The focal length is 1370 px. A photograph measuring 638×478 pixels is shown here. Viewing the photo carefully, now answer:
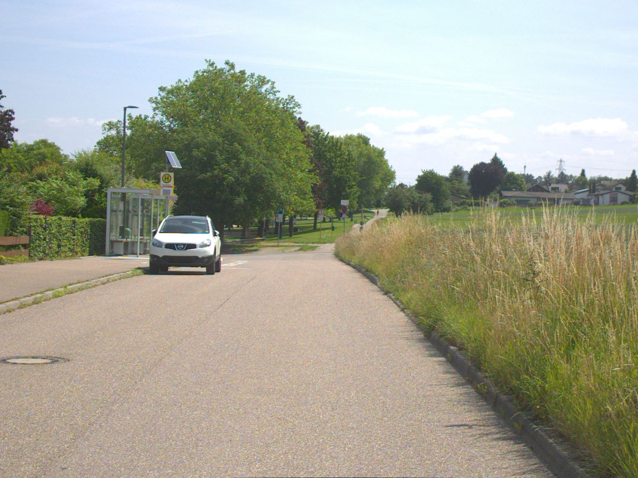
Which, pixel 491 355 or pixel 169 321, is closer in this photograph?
pixel 491 355

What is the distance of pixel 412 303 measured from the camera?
2281 cm

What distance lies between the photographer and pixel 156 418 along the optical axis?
10.3m

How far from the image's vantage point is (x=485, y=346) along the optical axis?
12.2 meters

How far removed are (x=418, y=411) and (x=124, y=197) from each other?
136ft

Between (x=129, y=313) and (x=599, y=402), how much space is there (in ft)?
46.5

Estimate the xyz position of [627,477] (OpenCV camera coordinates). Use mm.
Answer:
(1560, 1196, 6889)

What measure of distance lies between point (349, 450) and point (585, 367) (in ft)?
5.30

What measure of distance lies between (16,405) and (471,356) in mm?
4850

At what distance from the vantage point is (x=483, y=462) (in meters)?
8.53

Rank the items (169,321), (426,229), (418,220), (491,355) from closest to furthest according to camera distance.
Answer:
(491,355) < (169,321) < (426,229) < (418,220)

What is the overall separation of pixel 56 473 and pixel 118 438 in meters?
1.32

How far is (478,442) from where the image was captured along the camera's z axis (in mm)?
9422

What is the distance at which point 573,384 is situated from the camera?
8310 mm

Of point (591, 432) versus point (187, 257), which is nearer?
point (591, 432)

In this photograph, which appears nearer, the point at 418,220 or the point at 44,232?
the point at 418,220

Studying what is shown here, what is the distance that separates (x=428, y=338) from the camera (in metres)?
17.1

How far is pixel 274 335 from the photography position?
56.9 feet

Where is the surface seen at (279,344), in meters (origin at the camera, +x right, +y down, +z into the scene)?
(-0.47, 1.24, 16.14)

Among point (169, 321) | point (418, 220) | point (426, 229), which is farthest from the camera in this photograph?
point (418, 220)

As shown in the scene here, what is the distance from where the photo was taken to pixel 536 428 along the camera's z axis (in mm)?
9269

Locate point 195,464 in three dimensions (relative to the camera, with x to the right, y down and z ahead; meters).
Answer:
(-0.75, 1.37, 8.35)

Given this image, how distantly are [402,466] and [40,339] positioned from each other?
8.93 m
